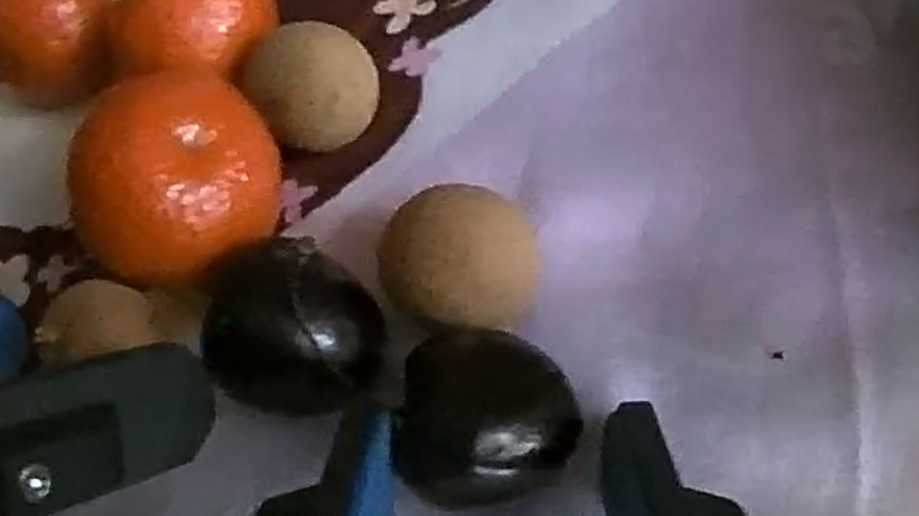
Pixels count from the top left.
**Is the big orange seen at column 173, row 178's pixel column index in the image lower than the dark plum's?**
yes

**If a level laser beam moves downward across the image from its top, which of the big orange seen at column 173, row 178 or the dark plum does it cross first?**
the big orange

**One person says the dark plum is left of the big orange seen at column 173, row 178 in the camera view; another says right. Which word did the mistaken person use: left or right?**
left

